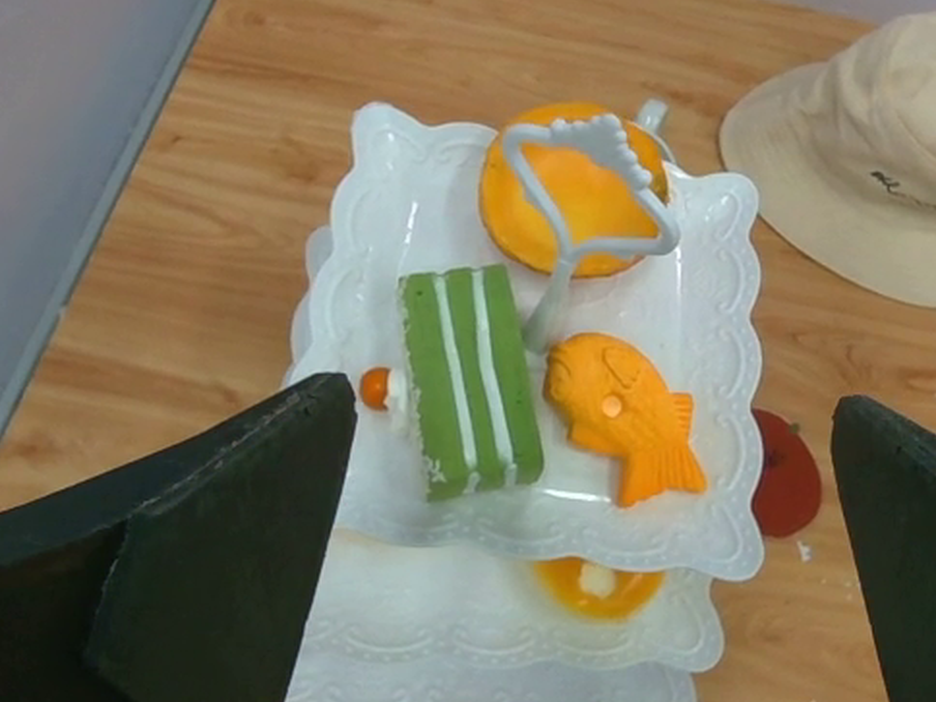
need width of the cake slice at x=463, y=327 Roughly 1.3 in.
Which one is less deep in the scene, the cake slice at x=463, y=327 or the hat? The cake slice is the nearer one.
What does the cake slice at x=463, y=327 measure lengthwise? My estimate is 2.5 in.
The round pastry at x=588, y=192 from the hat at x=913, y=144, distance? Around 14.3 in.
